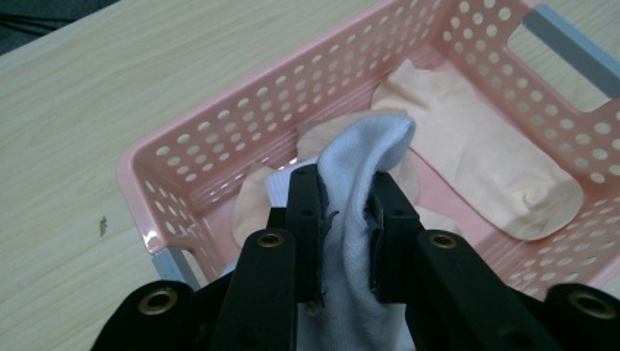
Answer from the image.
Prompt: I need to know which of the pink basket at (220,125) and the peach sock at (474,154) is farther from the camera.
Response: The peach sock

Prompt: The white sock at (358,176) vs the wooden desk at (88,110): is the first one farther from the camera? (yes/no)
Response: No

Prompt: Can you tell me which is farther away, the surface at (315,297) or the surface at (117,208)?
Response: The surface at (117,208)

